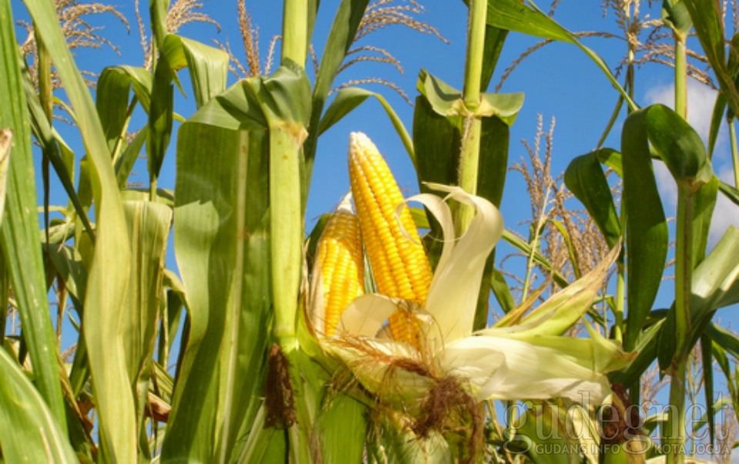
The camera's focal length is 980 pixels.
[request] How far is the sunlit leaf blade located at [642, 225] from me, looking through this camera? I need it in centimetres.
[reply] approximately 103.8 centimetres
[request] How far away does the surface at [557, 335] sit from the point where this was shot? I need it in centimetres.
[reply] approximately 89.4 centimetres
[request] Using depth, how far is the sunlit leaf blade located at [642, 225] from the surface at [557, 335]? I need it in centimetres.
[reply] approximately 21.2 centimetres
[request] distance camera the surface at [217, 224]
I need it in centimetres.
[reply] approximately 89.7 centimetres
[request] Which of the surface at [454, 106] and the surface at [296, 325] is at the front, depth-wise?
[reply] the surface at [296, 325]
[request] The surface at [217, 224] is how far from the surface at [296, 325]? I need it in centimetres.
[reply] approximately 12.8 centimetres
